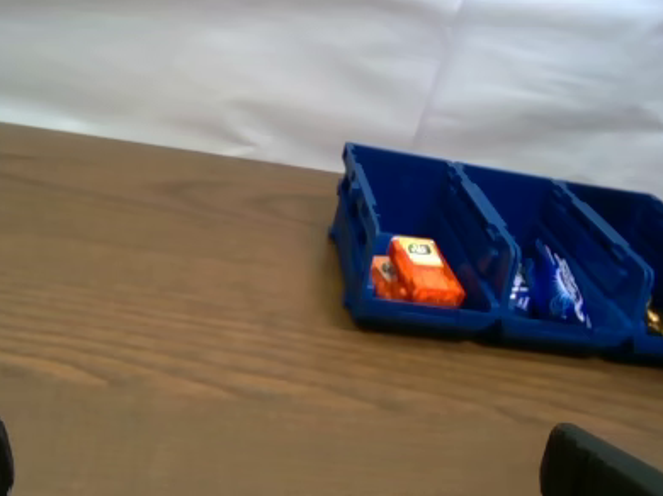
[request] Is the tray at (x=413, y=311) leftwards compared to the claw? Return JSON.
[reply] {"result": false}
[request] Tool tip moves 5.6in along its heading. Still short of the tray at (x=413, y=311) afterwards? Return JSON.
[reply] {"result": true}
